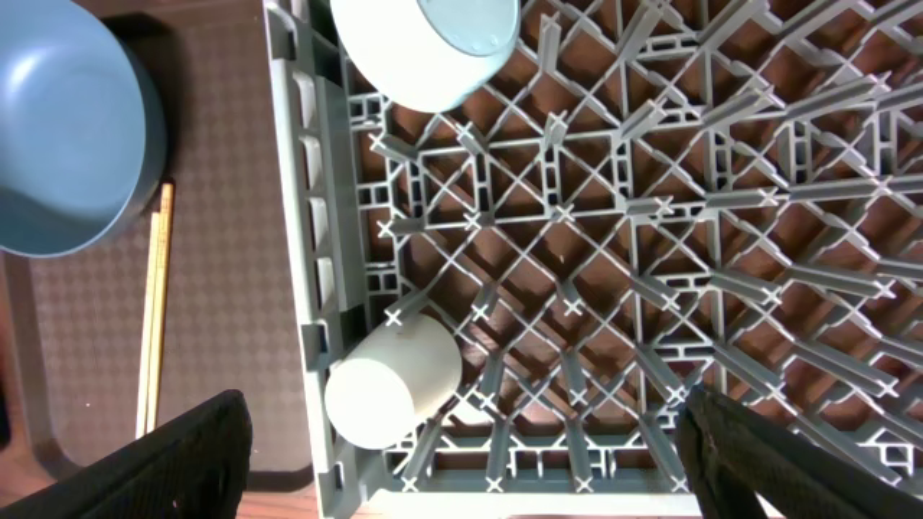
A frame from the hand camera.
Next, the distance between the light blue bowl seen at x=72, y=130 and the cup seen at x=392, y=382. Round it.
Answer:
It comes to 37 centimeters.
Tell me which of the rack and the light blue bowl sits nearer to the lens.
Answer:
The rack is closest.
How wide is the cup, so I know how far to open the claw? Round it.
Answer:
I'd put it at 6 centimeters.
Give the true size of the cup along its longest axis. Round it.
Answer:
It's 10 centimeters long.
